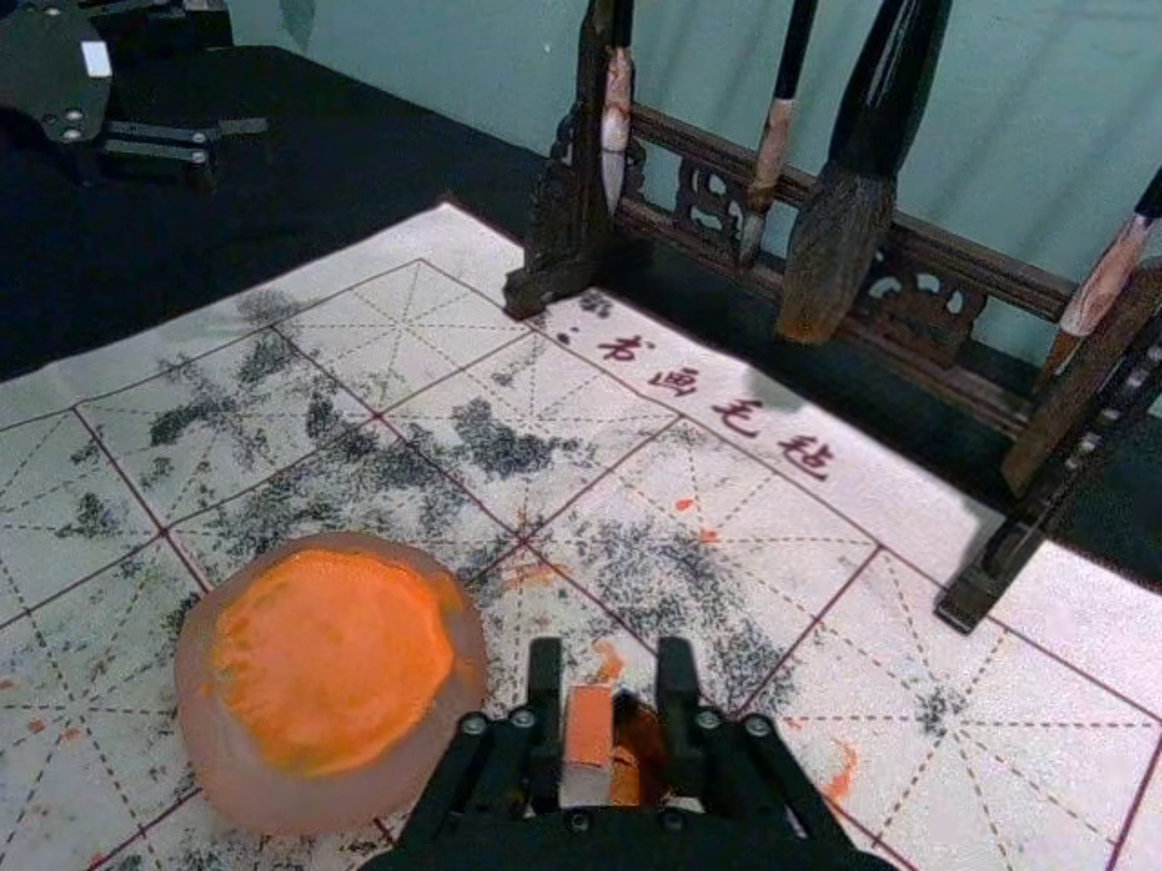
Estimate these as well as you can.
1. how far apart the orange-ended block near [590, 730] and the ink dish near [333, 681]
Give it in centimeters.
11.0 cm.
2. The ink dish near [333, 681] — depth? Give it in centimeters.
21.7 cm.
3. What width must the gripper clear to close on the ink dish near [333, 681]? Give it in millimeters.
94 mm.
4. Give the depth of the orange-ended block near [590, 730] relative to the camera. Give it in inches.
5.5 in.
